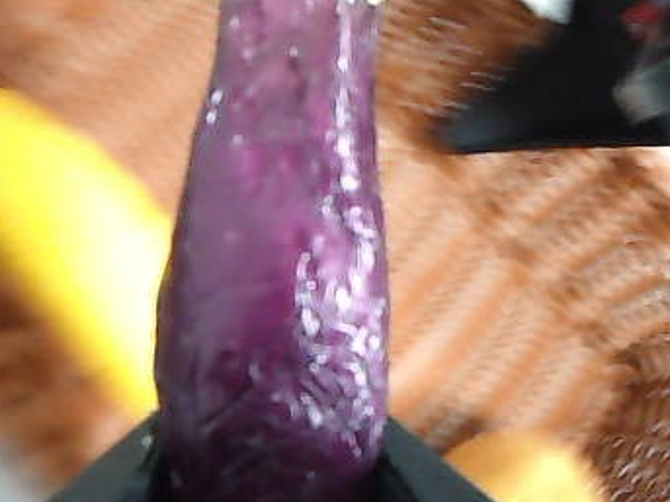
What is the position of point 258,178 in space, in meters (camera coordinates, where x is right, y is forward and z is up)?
(-0.008, 0.097, 0.008)

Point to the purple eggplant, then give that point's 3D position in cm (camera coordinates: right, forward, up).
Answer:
[282, 321], at (-0.6, 9.3, -0.7)

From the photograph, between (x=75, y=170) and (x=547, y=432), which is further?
(x=547, y=432)

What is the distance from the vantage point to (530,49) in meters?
0.32

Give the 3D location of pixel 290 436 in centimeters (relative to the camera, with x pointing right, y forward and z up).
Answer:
(-0.5, 9.4, -2.0)

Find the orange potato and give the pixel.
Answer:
(536, 483)

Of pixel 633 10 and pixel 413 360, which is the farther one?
pixel 413 360

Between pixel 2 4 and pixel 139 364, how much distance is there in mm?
140

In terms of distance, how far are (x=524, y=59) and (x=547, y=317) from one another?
4.50 inches

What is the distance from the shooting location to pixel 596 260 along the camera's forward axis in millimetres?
357

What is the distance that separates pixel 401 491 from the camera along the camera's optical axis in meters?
0.09

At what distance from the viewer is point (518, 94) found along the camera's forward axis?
0.32 meters

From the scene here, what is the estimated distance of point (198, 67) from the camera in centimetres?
36.2

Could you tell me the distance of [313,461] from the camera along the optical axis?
95 millimetres

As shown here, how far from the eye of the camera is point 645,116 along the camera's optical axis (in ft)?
0.91

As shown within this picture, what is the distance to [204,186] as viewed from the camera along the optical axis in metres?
0.10

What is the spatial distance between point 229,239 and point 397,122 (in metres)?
0.28

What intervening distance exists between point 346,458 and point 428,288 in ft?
0.87

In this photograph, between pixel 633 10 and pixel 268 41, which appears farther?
pixel 633 10
